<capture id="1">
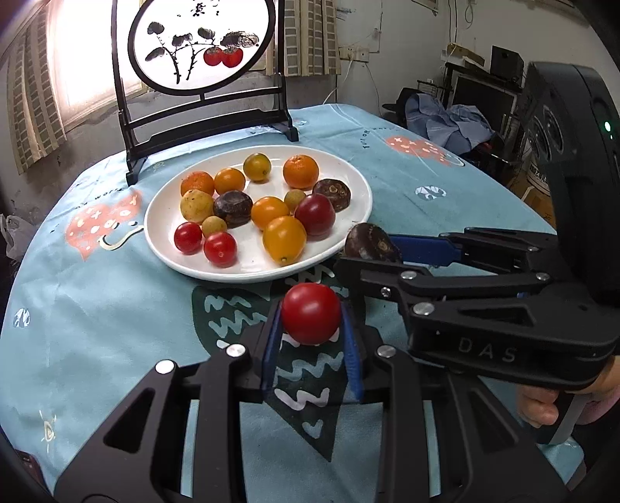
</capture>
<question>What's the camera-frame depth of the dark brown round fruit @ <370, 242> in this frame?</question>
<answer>about 5.3 inches</answer>
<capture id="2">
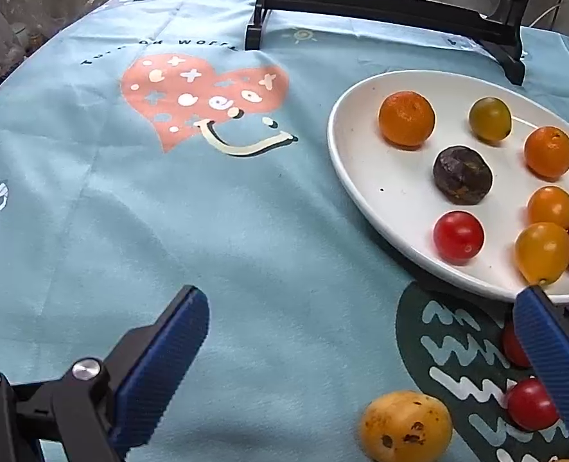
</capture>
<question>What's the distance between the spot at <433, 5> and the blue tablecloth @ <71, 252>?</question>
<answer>about 19.4 inches</answer>
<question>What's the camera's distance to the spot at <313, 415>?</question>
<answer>about 6.8 inches</answer>
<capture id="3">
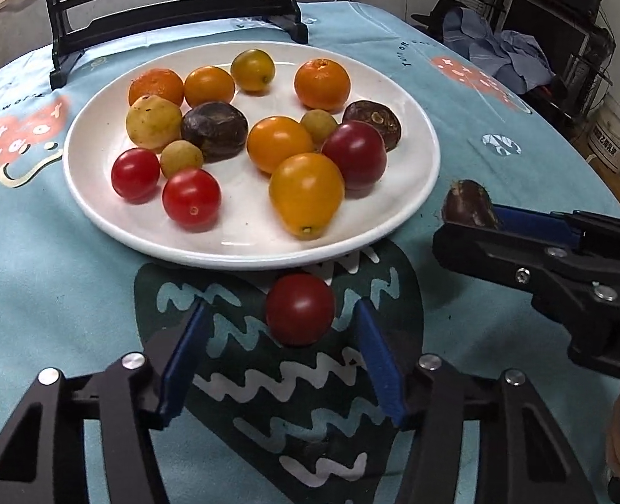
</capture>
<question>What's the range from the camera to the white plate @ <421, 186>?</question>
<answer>about 6.1 inches</answer>
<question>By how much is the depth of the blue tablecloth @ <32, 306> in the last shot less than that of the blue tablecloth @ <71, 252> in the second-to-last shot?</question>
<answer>4.0 inches</answer>
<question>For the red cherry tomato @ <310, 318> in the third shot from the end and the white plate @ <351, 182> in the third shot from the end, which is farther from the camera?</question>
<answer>the white plate</answer>
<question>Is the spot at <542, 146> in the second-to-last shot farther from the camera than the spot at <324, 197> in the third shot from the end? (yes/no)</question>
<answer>yes</answer>
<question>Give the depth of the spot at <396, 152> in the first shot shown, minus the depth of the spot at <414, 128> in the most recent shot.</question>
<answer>7.6 inches</answer>
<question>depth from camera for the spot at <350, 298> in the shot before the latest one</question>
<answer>about 8.4 inches</answer>
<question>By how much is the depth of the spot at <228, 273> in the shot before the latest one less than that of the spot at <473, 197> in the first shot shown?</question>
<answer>3.2 inches</answer>
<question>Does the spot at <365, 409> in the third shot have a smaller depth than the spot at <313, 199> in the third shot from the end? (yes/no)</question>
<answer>yes</answer>
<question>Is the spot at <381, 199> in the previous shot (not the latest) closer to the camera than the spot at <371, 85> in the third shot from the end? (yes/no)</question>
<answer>yes</answer>
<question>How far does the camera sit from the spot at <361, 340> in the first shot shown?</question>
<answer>about 3.4 inches</answer>
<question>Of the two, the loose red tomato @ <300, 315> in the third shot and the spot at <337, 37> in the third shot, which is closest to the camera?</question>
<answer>the loose red tomato @ <300, 315> in the third shot</answer>
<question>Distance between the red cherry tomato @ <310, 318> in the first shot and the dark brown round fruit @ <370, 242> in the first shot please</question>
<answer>about 2.2 inches</answer>
